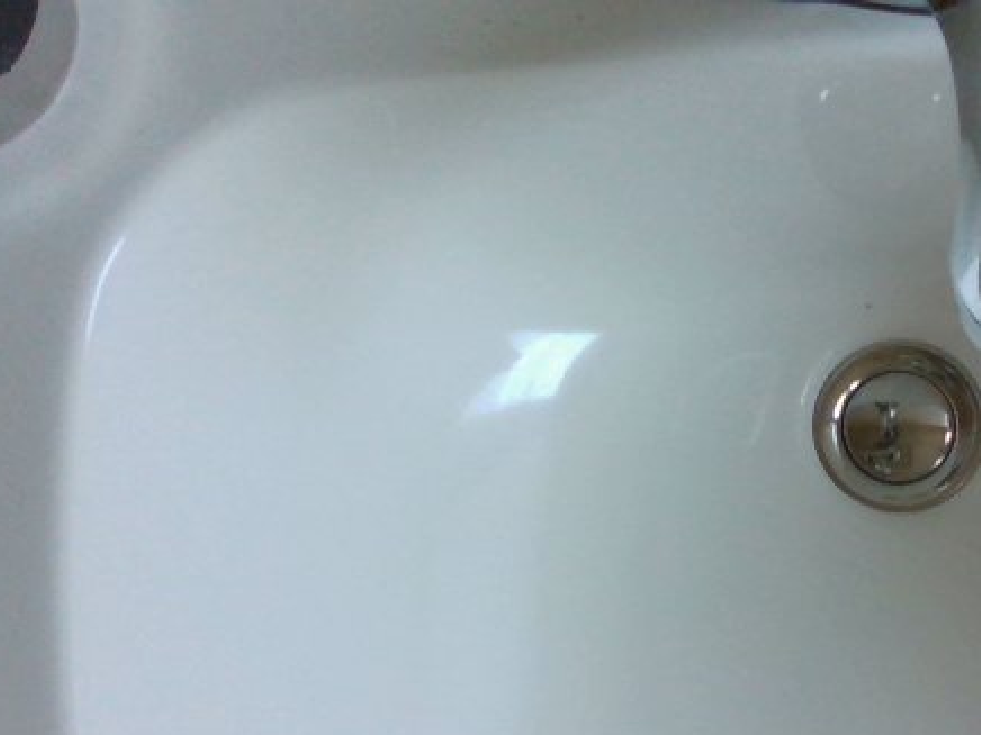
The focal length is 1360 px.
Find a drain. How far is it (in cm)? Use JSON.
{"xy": [898, 425], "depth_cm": 43.6}
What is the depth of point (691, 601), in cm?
43.4
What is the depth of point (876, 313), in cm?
42.9
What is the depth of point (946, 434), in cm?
43.6
